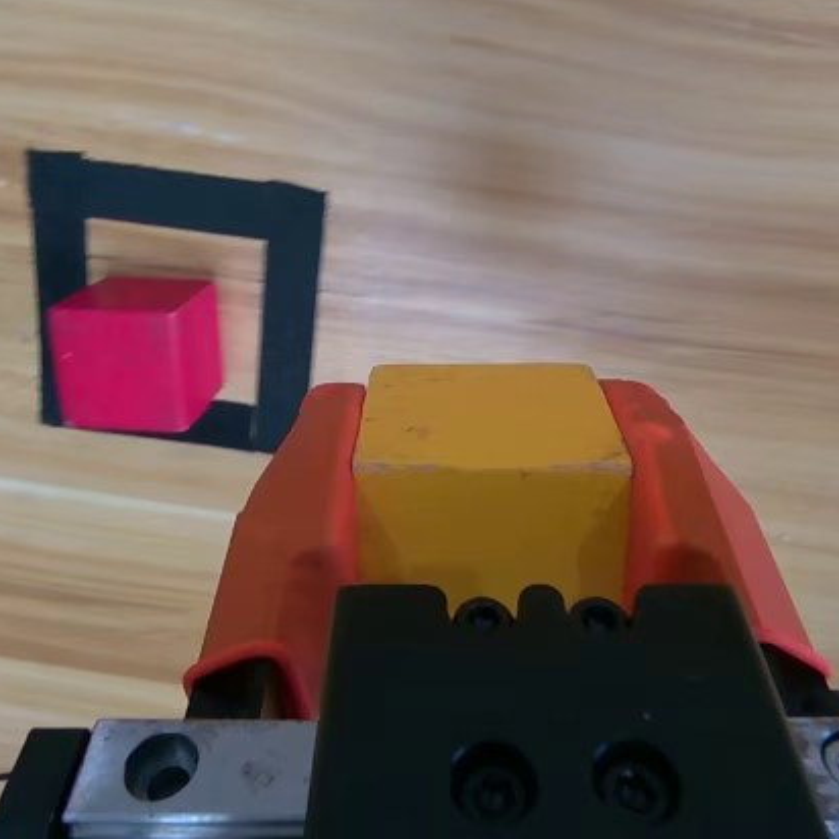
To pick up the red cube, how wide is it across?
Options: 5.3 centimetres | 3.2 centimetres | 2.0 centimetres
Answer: 5.3 centimetres
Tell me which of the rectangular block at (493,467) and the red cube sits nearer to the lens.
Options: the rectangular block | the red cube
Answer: the rectangular block
